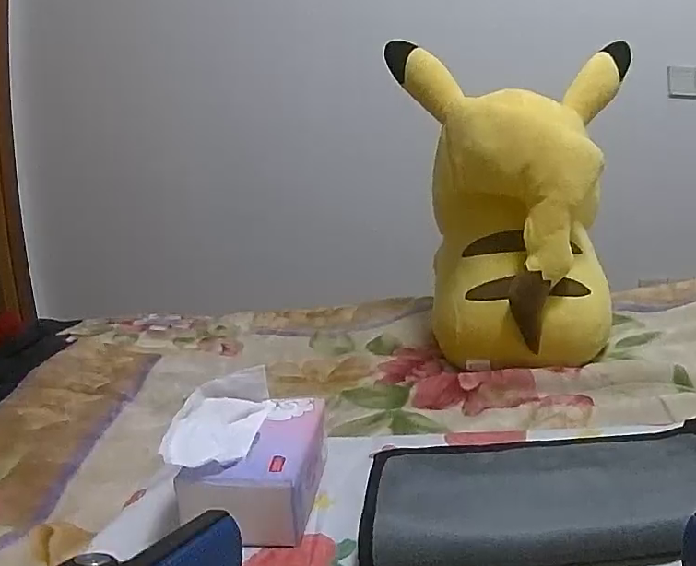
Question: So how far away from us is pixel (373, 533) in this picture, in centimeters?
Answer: 44.1

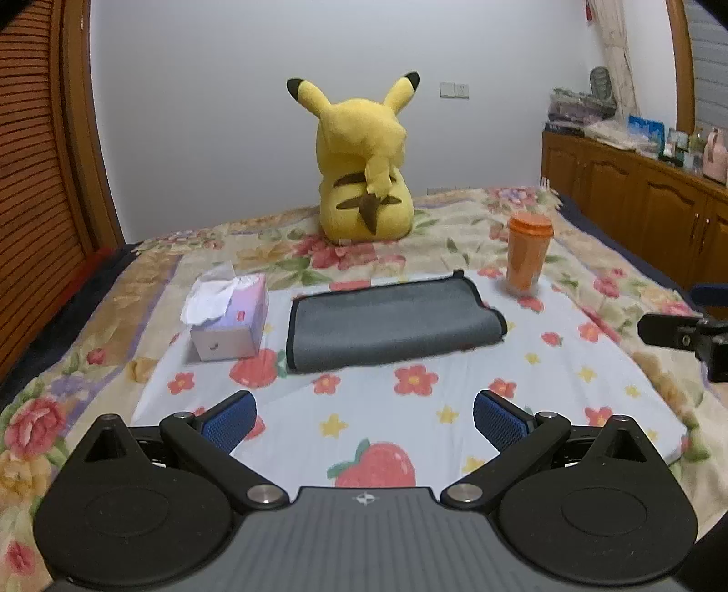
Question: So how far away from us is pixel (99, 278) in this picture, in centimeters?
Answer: 67.1

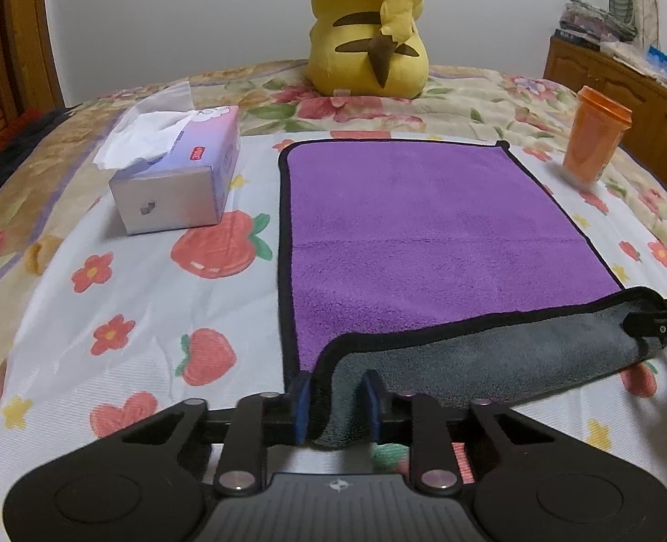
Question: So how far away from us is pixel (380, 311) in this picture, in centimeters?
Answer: 20.6

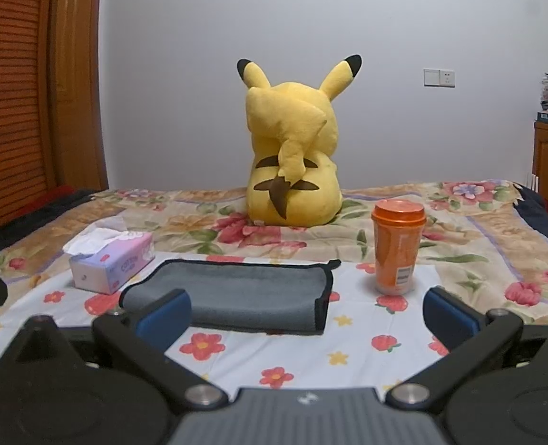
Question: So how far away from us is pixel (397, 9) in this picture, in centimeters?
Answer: 152.5

